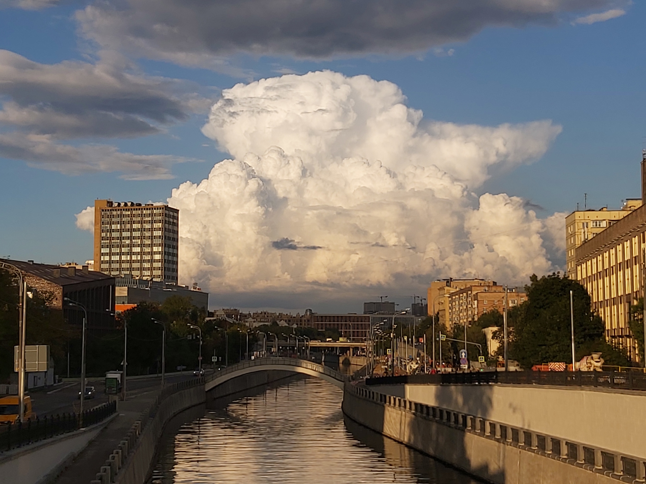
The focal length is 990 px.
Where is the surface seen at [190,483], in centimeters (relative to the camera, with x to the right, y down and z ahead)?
(-734, 1339, 5484)

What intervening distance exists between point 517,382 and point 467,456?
659 cm

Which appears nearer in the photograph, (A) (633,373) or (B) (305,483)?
(A) (633,373)

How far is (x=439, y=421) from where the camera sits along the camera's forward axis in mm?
64750

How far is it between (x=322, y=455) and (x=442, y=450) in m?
11.7

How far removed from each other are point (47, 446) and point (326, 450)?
136 ft

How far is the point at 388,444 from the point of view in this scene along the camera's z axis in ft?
260

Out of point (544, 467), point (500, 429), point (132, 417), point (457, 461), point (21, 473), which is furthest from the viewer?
point (132, 417)

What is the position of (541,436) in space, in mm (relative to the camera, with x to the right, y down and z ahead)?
(9095, 8123, 41188)

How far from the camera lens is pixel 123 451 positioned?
140 ft

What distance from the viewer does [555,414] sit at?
5125 cm

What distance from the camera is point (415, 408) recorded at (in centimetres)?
7462

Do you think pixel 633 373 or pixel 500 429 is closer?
pixel 633 373

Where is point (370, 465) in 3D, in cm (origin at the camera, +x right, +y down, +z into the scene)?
(311, 1474, 6525)

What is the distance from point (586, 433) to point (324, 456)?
29.0m

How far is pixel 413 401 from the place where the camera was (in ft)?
253

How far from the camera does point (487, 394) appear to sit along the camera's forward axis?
67.0 meters

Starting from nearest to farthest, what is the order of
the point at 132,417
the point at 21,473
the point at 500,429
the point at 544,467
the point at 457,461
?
1. the point at 21,473
2. the point at 544,467
3. the point at 500,429
4. the point at 457,461
5. the point at 132,417

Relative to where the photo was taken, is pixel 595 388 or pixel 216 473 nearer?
pixel 595 388

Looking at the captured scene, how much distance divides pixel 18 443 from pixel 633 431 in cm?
2305

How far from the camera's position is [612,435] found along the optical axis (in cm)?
4144

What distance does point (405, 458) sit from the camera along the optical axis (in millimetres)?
68250

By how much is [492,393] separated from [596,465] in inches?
1270
